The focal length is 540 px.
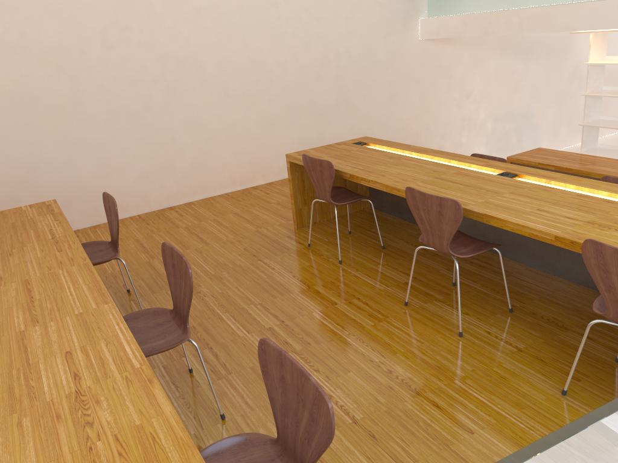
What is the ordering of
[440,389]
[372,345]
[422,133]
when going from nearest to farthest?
1. [440,389]
2. [372,345]
3. [422,133]

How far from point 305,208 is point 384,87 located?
2.53 metres

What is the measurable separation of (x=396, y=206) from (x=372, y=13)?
2647 mm

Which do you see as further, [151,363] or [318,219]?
[318,219]

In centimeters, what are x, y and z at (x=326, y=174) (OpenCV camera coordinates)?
(11, -37, 343)

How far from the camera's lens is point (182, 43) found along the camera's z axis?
4853 millimetres

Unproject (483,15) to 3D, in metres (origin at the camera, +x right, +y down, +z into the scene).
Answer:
(1.75, -2.16, 5.35)

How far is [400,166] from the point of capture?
3421mm

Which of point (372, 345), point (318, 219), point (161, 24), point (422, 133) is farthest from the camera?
point (422, 133)

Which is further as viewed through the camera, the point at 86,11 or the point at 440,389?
the point at 86,11

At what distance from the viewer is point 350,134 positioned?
19.8 ft

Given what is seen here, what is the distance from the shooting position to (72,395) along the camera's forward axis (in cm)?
147

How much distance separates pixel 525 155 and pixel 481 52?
1.84m

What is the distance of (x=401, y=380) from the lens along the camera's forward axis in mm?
2356

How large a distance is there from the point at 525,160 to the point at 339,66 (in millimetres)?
2172

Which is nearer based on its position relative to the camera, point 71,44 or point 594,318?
point 594,318

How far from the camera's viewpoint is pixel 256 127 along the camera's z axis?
5439 millimetres

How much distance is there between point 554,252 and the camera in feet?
10.1

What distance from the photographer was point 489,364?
2400 mm

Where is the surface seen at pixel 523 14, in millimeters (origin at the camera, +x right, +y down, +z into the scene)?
(1992, -2014, 4968)

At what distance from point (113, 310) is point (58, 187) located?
3151 mm

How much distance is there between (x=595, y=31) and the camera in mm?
5479

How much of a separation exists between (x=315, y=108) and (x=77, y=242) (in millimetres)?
3582
